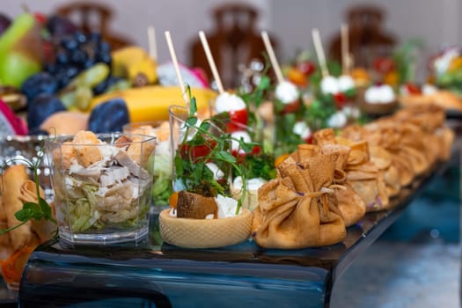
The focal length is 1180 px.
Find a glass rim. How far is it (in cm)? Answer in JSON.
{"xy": [99, 135], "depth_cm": 72.6}
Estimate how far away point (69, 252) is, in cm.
67.3
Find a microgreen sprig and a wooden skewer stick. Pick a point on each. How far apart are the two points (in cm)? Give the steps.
Microgreen sprig: pixel (213, 153), depth ≈ 70.3 cm
Wooden skewer stick: pixel (177, 68), depth ≈ 76.3 cm
Difference across the image ≈ 6.0 cm
Depth difference = 76.3 - 70.3 = 6.0 cm
Straight-line distance = √(difference across the image² + depth difference²) = √(6.0² + 6.0²) = 8.5 cm
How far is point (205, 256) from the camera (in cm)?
66.1
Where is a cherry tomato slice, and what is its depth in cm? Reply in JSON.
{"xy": [195, 150], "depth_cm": 74.2}
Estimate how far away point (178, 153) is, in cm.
74.4
